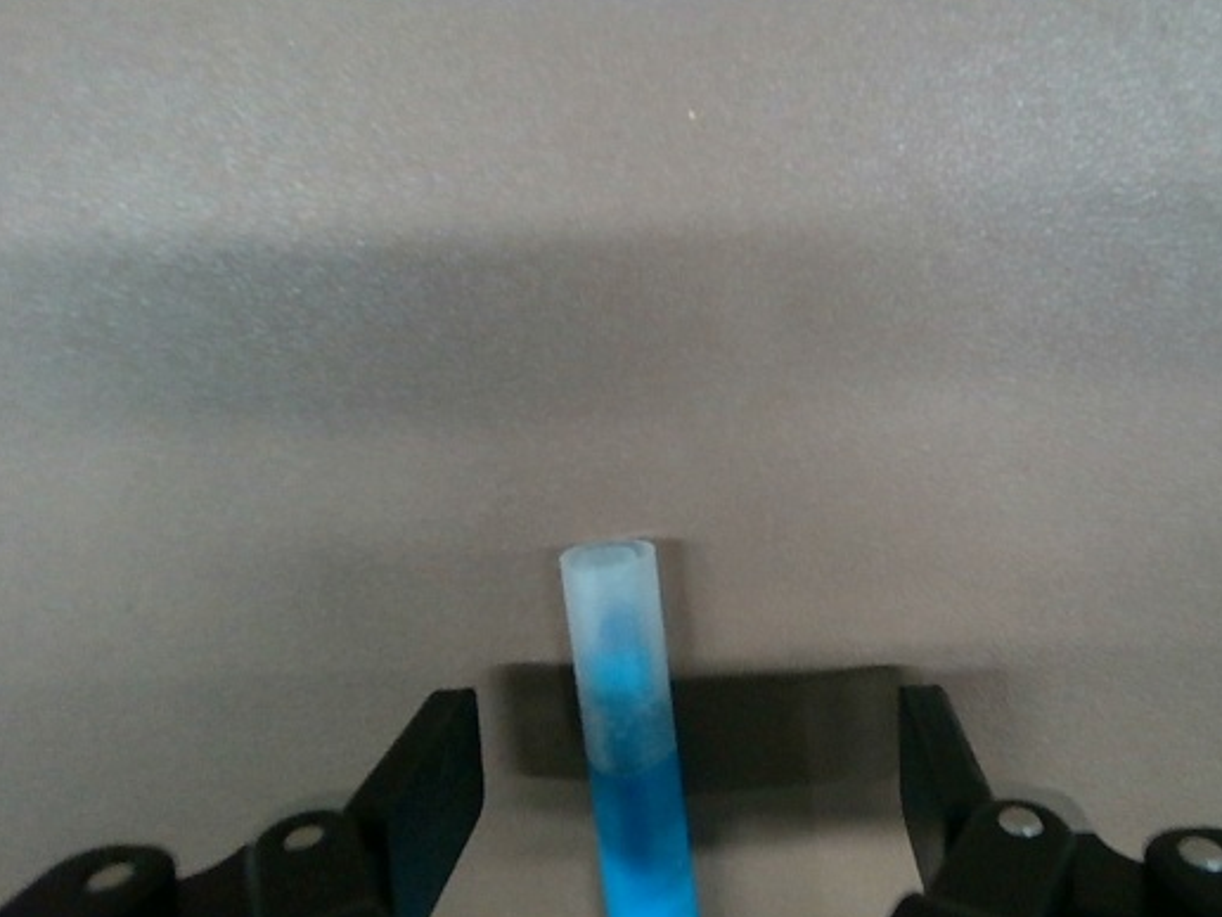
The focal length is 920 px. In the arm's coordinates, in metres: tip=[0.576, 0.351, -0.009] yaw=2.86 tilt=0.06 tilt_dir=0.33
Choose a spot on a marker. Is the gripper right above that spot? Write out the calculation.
Marker: pixel (626, 764)
Where the gripper would land: (688, 719)
Gap right in the image ≈ -0.009 m
Gap up in the image ≈ 0.001 m
Image right, in the arm's axes = (cos(yaw), sin(yaw)) = (cos(2.86), sin(2.86)) = (-0.961, 0.278)
Image up, in the arm's axes = (-sin(yaw), cos(yaw)) = (-0.278, -0.961)
Move = gap right × image right + gap up × image up = -0.009 × (-0.961, 0.278) + 0.001 × (-0.278, -0.961) = (0.008, -0.003) m
Goal = tip + move = (0.576, 0.351) + (0.008, -0.003) = (0.584, 0.348) m
Distance to move = √(0.008² + (-0.003)²) = 0.009 m
Lined up (within 0.02 m)? 0.009 < 0.02, so yes
